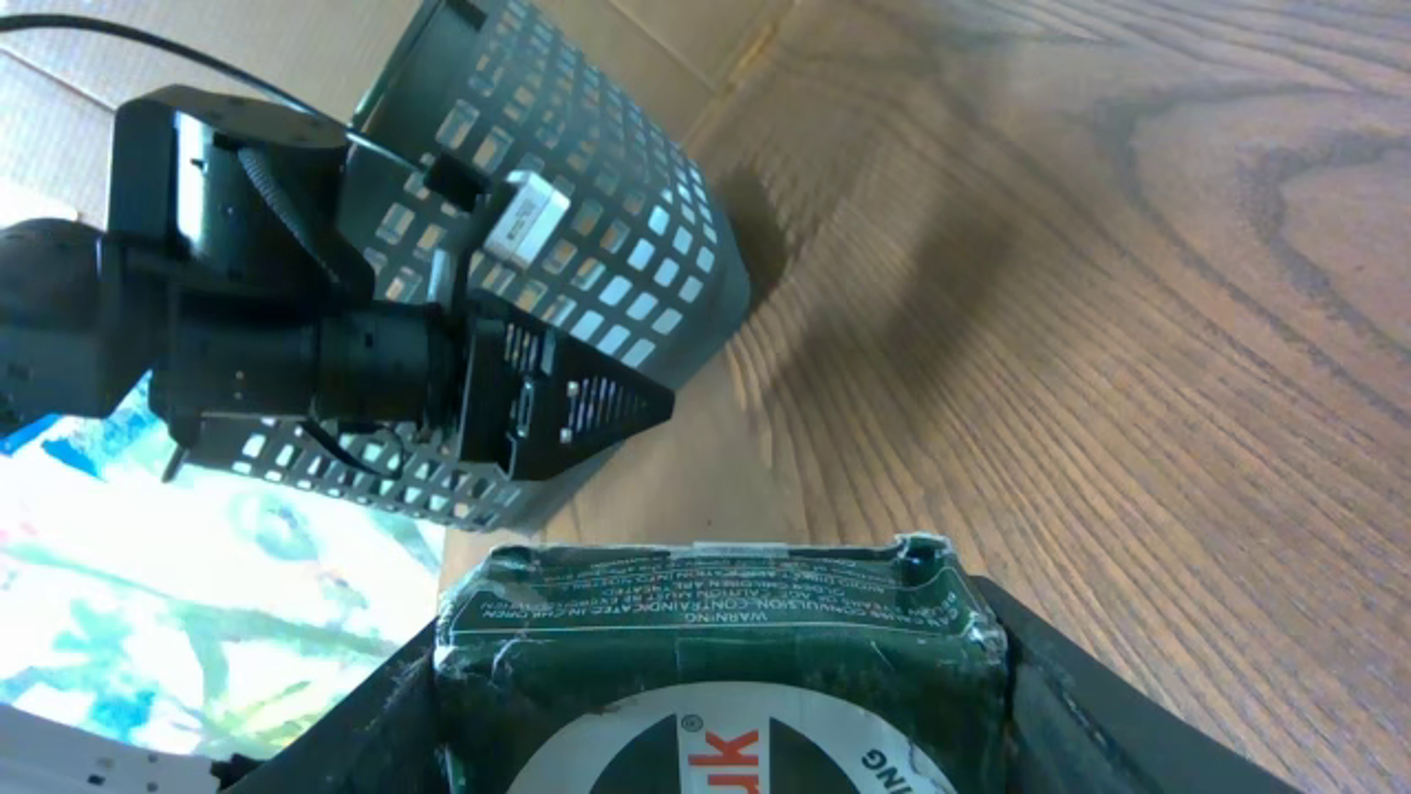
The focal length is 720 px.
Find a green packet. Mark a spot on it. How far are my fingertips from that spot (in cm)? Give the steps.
Where the fingertips would meet: pixel (697, 656), depth ≈ 9.5 cm
Green packet: pixel (702, 669), depth ≈ 7.2 cm
Forward = object depth - fingertip depth = 7.2 - 9.5 = -2.3 cm
Right of the fingertips ≈ 0.1 cm
Down from the fingertips ≈ -0.7 cm
Distance = √(forward² + right² + down²) = √((-2.3)² + 0.1² + (-0.7)²) = 2.4 cm
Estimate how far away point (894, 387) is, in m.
0.38
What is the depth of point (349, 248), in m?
0.29
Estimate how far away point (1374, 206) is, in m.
0.23
